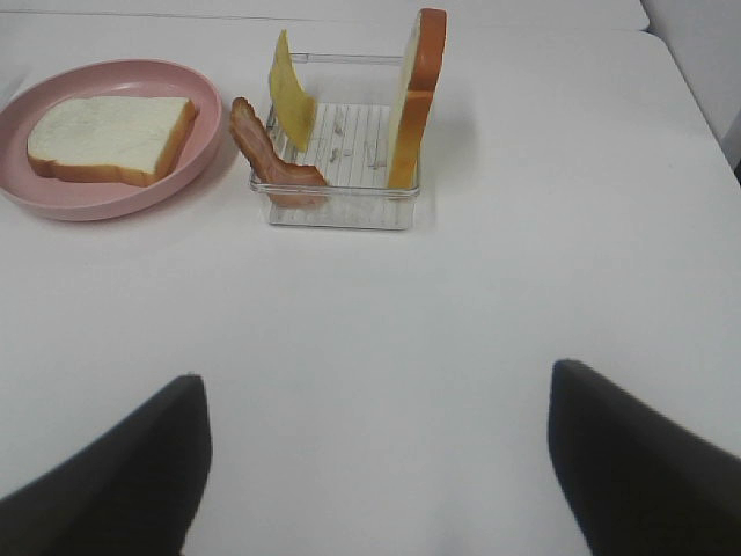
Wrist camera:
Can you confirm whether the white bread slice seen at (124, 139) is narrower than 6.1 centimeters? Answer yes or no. no
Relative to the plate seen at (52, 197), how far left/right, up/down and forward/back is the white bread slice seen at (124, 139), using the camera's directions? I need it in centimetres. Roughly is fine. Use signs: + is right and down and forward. (5, -5, 1)
